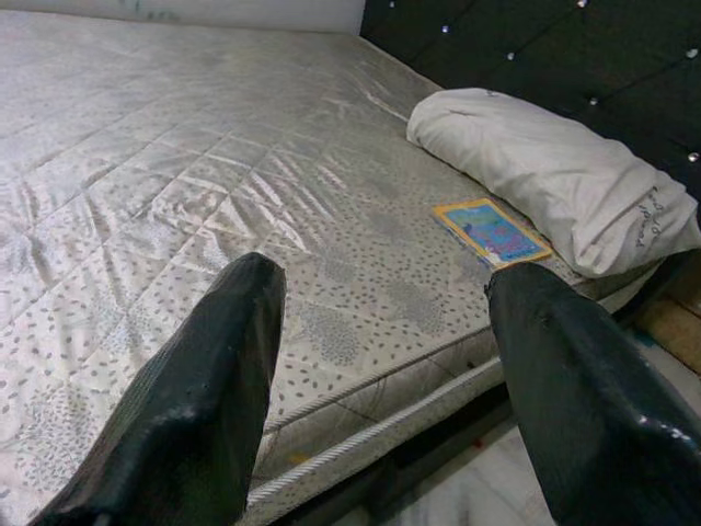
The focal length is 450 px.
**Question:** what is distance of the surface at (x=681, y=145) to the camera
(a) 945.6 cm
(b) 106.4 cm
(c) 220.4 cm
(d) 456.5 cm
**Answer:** b

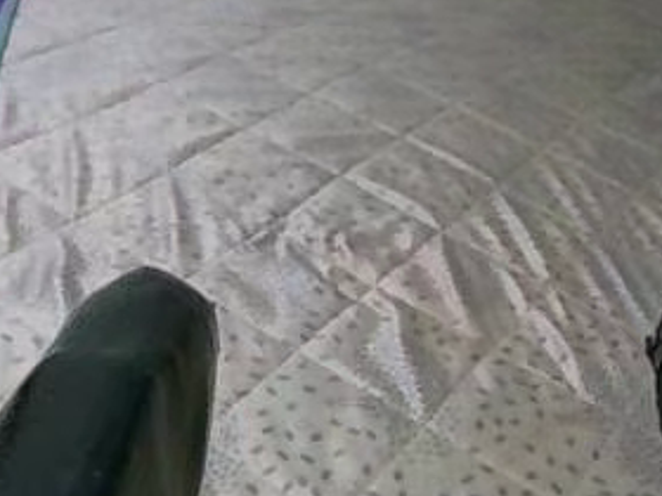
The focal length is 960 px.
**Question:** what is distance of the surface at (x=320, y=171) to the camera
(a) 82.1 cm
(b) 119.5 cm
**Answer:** a

